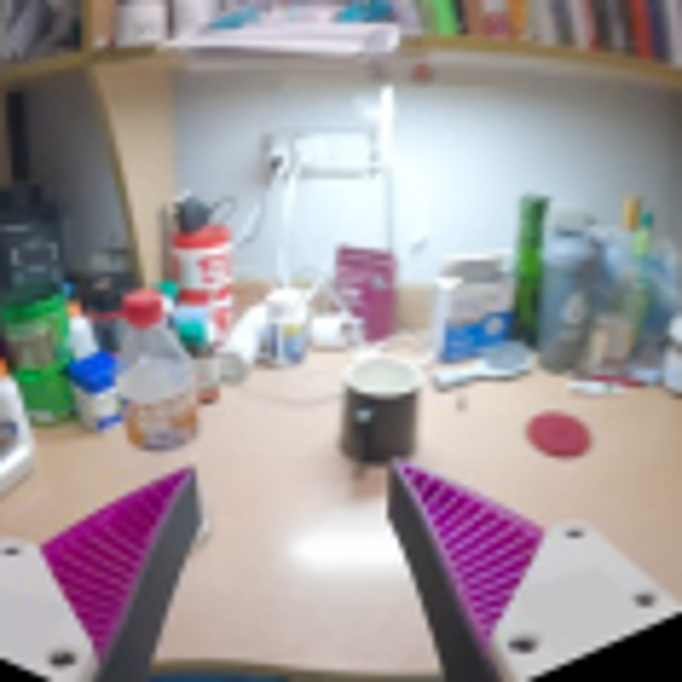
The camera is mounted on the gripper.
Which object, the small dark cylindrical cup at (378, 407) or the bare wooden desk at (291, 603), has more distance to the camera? I think the small dark cylindrical cup.
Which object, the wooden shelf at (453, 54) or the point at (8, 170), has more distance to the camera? I think the point at (8, 170).
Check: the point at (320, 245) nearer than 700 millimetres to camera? No
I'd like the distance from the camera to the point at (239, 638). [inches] The camera is 14.1 inches from the point at (239, 638).
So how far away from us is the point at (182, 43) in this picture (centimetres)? Close to 44.7 centimetres.
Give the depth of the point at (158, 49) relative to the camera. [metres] 0.457 metres from the camera.
